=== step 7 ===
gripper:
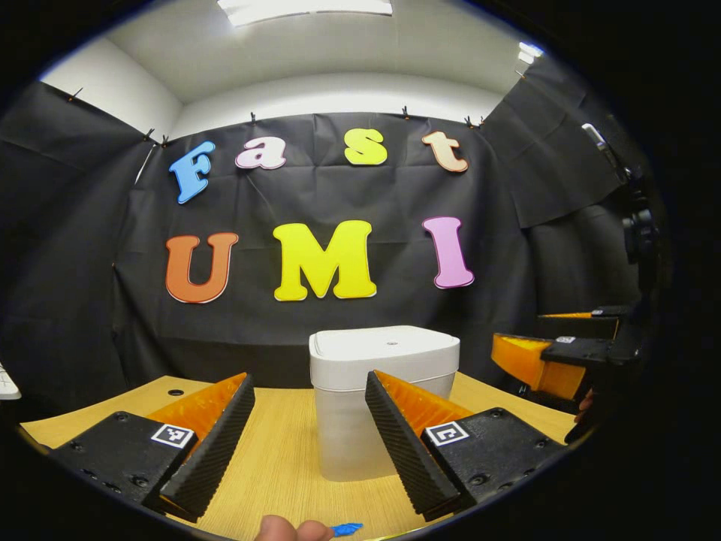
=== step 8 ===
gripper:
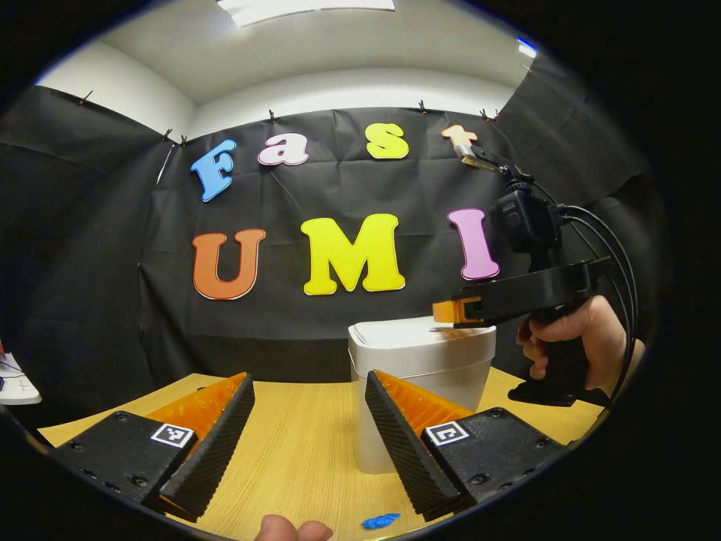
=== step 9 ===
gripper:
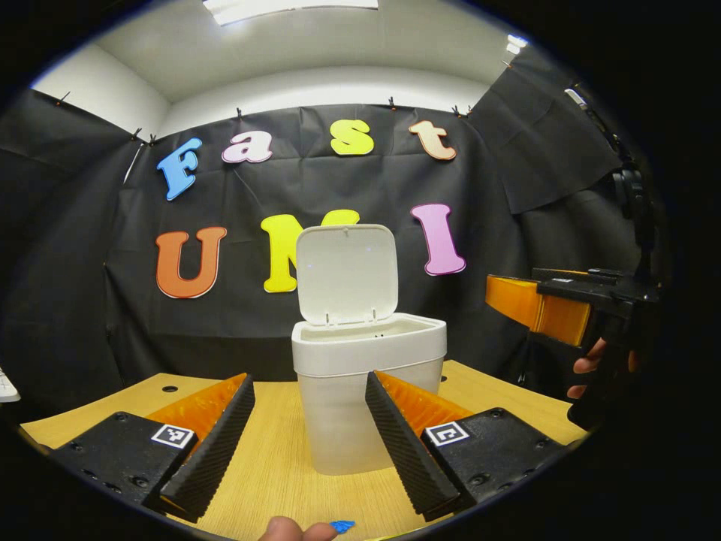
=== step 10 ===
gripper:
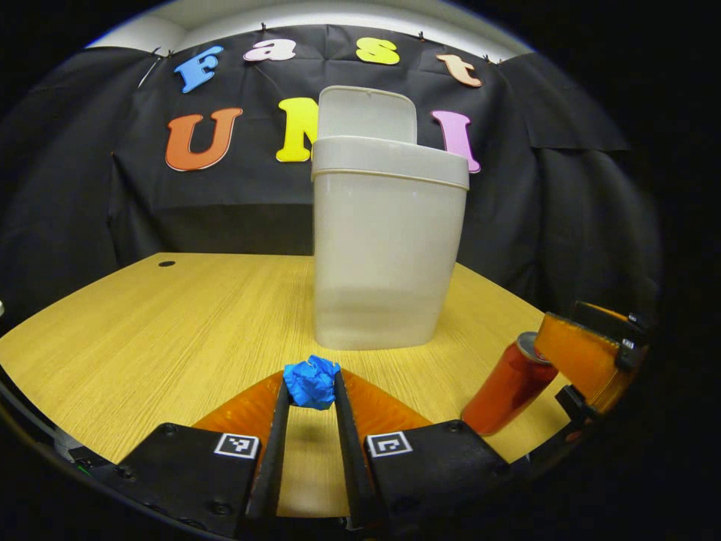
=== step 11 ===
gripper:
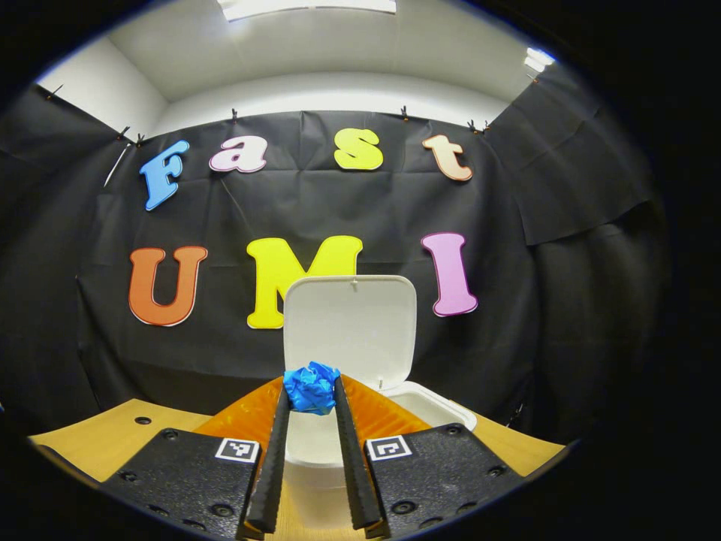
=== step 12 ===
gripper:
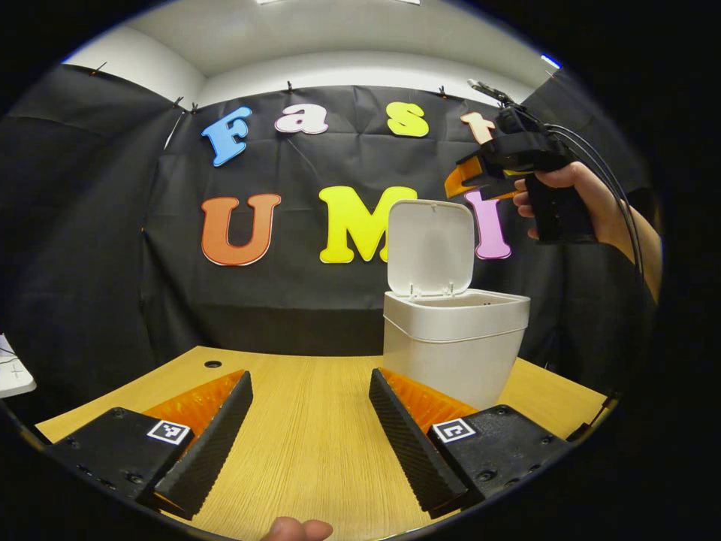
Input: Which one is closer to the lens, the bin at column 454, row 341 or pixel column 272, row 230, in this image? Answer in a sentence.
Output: Of pixel column 272, row 230 and the bin at column 454, row 341, the one nearer the lens is the bin at column 454, row 341.
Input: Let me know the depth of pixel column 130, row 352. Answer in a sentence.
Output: Relative to the camera, pixel column 130, row 352 sits at a depth of 19.0 in.
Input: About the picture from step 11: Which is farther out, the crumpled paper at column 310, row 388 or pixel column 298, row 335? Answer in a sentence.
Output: Between the crumpled paper at column 310, row 388 and pixel column 298, row 335, the object deeper in the scene is pixel column 298, row 335.
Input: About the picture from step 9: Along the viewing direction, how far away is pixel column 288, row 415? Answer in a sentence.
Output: Pixel column 288, row 415 sits 16.7 in from the camera.
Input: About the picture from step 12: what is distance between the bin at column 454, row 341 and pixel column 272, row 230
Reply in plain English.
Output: Straight-line distance, the bin at column 454, row 341 to pixel column 272, row 230: 26.6 in.
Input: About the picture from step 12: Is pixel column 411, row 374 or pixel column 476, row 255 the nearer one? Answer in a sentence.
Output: Of pixel column 411, row 374 and pixel column 476, row 255, the one in front from the camera's view is pixel column 411, row 374.
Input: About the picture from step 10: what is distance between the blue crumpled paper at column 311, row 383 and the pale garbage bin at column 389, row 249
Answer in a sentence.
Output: In the real scene, the blue crumpled paper at column 311, row 383 and the pale garbage bin at column 389, row 249 are separated by 6.8 in, point to point.
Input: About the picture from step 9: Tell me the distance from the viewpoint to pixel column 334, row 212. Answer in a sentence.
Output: Measured from the camera, pixel column 334, row 212 is 32.0 in away.
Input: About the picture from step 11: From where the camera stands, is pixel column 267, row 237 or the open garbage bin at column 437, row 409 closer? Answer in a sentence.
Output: Depth-wise, of pixel column 267, row 237 and the open garbage bin at column 437, row 409, the nearer is the open garbage bin at column 437, row 409.
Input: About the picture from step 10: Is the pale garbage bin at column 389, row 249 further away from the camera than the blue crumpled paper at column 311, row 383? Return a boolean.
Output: True
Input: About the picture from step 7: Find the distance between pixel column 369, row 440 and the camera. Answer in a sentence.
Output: Pixel column 369, row 440 lies at roughly 8.6 in from the camera.
